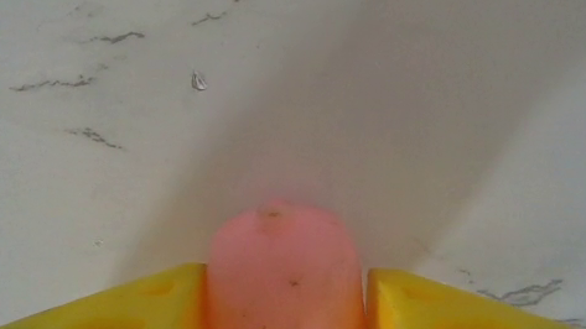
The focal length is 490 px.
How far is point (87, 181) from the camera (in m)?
0.10
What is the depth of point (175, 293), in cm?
7.8
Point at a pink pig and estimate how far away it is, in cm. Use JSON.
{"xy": [284, 291], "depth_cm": 8.1}
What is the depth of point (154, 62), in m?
0.10
